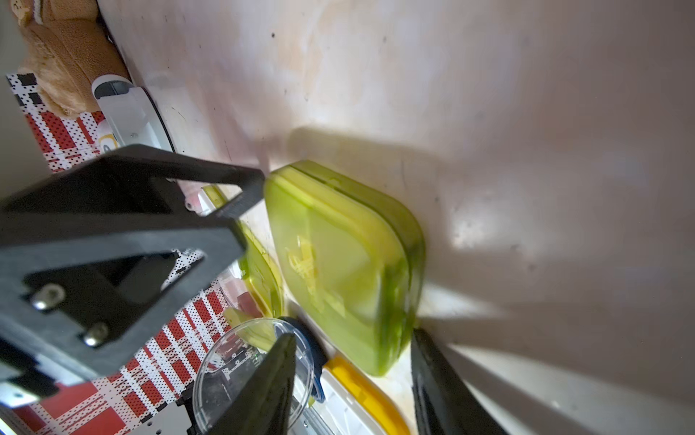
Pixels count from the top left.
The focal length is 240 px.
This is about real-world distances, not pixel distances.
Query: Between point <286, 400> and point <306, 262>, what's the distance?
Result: approx. 4.6 centimeters
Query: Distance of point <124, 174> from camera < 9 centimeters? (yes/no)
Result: no
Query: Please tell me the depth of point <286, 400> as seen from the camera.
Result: approx. 8.8 centimeters
